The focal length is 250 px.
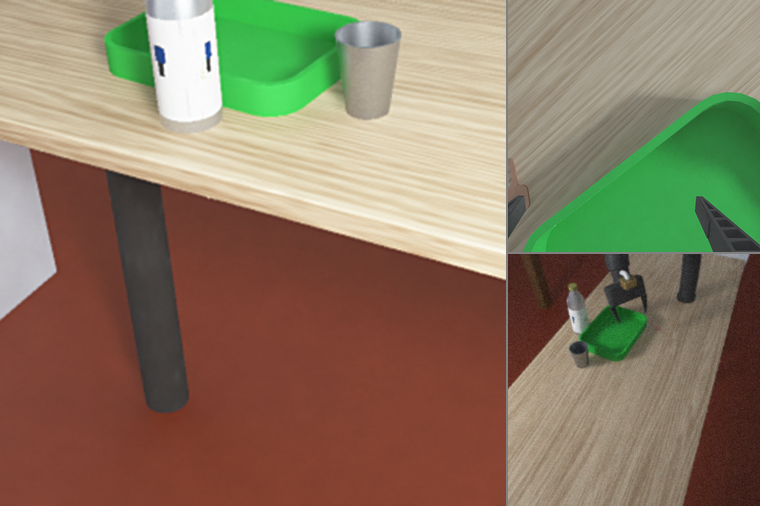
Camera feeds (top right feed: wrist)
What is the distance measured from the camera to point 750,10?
0.903ft

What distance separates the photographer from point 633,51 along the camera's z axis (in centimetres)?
28.2

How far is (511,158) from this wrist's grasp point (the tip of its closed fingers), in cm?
17.8

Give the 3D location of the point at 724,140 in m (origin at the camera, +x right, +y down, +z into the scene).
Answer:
(0.091, 0.015, 0.260)

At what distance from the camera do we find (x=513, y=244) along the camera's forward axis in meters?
0.269

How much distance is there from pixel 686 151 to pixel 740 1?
0.173m

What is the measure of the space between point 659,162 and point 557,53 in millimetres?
173

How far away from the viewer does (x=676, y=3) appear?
0.284 meters

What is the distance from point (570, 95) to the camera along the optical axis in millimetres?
283

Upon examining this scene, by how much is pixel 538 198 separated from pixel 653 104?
0.540ft

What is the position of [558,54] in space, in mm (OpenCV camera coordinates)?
(-89, -84, 290)

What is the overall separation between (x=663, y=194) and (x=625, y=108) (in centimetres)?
9.9

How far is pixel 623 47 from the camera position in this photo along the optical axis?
284mm

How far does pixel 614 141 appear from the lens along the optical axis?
27.2 cm

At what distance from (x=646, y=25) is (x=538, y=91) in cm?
14.5

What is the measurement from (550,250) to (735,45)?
294 millimetres

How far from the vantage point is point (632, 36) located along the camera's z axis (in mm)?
284

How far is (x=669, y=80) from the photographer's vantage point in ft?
0.901

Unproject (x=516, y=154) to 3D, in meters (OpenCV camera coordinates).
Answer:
(-0.135, 0.033, 0.281)
